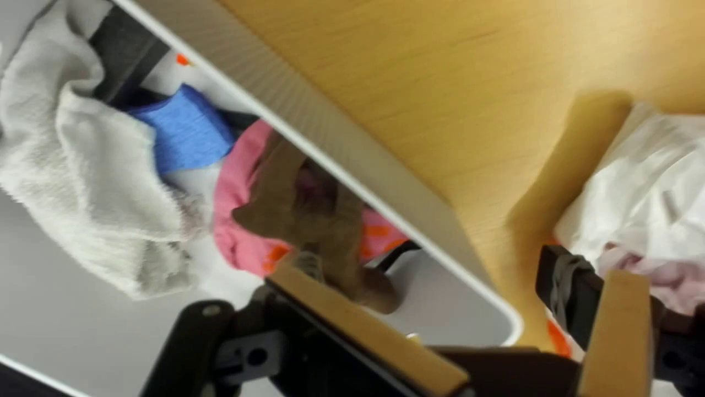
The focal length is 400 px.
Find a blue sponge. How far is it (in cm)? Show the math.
Location: (194, 141)
Opposite edges: (168, 98), (202, 167)
Apparent size = √((202 - 168)² + (167 - 98)²) = 77 px
Real size ≈ 6.8 cm
Distance from the camera = focal length × real size / apparent size = 400 × 6.8 / 77 = 35.3 cm
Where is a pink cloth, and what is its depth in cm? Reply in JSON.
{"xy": [253, 252], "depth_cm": 41.3}
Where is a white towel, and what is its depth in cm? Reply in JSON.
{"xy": [77, 155], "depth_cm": 33.3}
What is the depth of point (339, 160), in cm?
24.6
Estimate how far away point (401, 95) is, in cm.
35.7
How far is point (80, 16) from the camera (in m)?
0.321
